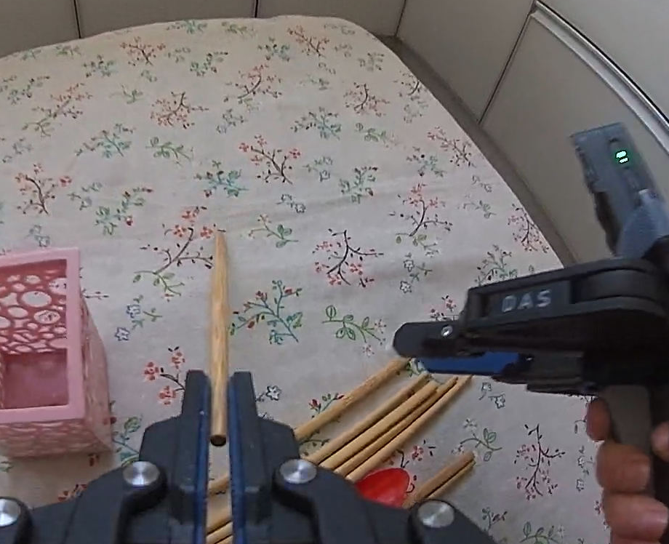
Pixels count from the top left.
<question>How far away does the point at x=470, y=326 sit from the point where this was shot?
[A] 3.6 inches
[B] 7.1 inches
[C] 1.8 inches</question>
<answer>B</answer>
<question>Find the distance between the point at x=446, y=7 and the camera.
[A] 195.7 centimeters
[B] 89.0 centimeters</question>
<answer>B</answer>
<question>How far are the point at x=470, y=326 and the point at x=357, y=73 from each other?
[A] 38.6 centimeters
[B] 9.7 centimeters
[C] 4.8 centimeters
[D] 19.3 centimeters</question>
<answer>A</answer>
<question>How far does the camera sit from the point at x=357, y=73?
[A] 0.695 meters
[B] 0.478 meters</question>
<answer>B</answer>
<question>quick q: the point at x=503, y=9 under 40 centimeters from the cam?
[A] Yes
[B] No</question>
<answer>B</answer>
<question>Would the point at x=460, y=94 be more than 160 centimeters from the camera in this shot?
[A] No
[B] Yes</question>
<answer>A</answer>
